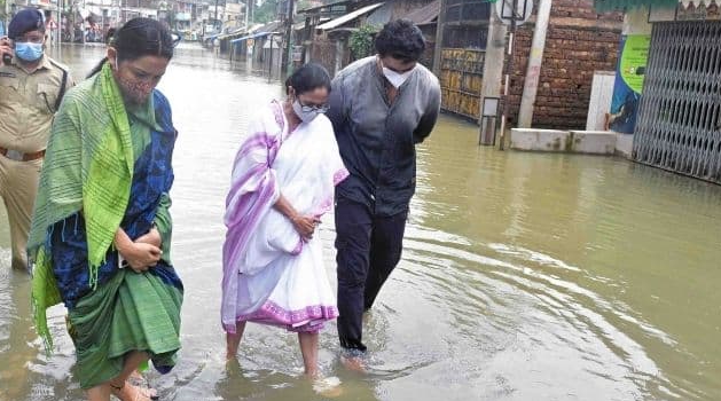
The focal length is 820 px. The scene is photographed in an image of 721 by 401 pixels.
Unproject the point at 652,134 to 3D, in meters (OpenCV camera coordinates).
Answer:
(4.13, -0.94, 12.03)

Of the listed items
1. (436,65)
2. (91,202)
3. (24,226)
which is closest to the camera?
(91,202)

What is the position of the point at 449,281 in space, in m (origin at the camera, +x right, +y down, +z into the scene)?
(0.60, 0.55, 5.63)

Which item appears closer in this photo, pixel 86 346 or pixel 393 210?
pixel 86 346

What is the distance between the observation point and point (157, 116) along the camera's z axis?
9.45ft

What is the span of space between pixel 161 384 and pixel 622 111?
1110cm

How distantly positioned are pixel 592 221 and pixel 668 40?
5202 millimetres

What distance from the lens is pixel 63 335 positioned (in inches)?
162

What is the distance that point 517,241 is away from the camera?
22.6 feet

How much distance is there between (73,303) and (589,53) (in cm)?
1501

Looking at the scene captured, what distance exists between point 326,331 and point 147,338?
1.85 meters

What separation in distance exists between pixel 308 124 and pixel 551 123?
13.4 metres

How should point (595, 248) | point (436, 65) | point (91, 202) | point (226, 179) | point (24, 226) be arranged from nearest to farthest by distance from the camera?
point (91, 202)
point (24, 226)
point (595, 248)
point (226, 179)
point (436, 65)

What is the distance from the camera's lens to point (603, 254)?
21.6 feet

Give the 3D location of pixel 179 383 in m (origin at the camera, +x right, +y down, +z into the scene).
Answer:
(-0.82, 0.83, 3.66)

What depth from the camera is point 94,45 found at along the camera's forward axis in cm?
6436

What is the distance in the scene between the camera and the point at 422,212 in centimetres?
778

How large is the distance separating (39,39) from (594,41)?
542 inches

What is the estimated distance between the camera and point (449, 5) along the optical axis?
19.8m

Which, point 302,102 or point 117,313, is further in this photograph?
point 302,102

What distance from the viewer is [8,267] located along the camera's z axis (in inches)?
202

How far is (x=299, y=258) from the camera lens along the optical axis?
3.68 meters

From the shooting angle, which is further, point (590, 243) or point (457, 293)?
point (590, 243)
